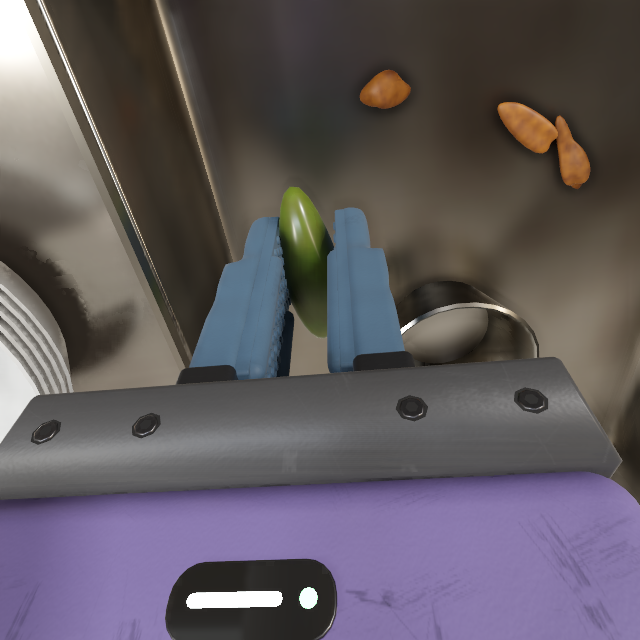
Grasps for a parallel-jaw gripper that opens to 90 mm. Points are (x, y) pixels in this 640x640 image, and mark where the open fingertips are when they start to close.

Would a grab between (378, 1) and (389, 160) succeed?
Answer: Yes

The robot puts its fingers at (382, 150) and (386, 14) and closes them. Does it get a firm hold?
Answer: Yes

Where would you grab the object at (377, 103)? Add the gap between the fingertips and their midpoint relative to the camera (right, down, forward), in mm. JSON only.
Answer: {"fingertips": [[382, 133], [389, 37]], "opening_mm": 35, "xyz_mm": [28, -99, 170]}

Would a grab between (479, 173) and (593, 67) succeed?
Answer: Yes

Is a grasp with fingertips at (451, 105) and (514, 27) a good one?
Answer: No

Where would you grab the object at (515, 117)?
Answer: [[490, 180], [603, 95]]

